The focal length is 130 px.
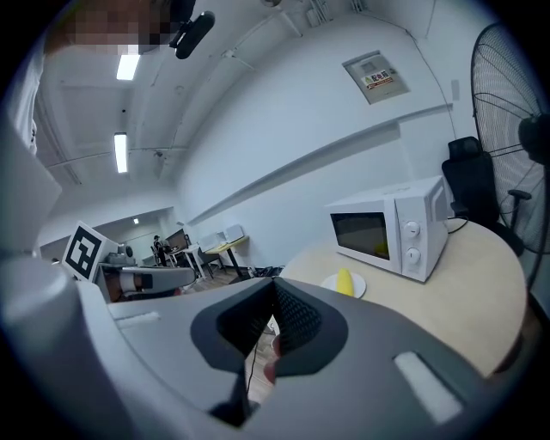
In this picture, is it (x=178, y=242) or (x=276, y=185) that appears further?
(x=178, y=242)

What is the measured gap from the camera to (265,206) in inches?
74.26

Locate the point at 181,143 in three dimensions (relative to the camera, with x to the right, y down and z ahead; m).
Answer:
(-2.067, -1.574, 2.264)

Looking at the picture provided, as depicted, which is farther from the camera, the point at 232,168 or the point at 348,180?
the point at 232,168

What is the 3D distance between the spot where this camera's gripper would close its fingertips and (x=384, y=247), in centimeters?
42.5

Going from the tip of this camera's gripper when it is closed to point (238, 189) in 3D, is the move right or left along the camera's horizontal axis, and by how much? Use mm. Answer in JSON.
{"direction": "left", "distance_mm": 557}

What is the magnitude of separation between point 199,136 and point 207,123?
35.4 cm

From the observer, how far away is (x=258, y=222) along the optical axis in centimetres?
203.4

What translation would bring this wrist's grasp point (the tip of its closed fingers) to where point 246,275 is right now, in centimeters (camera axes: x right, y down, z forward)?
(-53.2, 105.4, 209.0)

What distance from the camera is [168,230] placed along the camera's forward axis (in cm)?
493.1

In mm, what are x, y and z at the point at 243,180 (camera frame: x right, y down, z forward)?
(-462, -497, 1795)

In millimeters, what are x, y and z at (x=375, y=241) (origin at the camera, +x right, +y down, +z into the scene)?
(335, 92, 370)

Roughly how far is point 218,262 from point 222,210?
59.05 inches

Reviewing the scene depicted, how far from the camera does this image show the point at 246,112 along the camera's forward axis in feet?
4.89

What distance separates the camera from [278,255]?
1.96m

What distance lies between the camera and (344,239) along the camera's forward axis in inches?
20.93

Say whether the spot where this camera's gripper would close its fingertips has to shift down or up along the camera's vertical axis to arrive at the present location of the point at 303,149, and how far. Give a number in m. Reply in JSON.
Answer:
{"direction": "up", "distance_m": 0.731}

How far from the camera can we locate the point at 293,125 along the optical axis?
1.23 metres

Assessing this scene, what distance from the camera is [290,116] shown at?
1220mm

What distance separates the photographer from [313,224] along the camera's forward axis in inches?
60.65

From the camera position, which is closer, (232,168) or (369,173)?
(369,173)

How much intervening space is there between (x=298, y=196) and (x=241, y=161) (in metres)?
0.94

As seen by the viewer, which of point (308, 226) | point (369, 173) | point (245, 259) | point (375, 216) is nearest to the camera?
point (375, 216)

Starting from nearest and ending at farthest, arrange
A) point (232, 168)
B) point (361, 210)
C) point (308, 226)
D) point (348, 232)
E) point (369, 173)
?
point (361, 210) < point (348, 232) < point (369, 173) < point (308, 226) < point (232, 168)

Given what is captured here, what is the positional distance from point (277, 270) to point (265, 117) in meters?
2.10

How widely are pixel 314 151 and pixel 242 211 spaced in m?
1.49

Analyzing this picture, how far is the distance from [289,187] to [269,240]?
0.87 metres
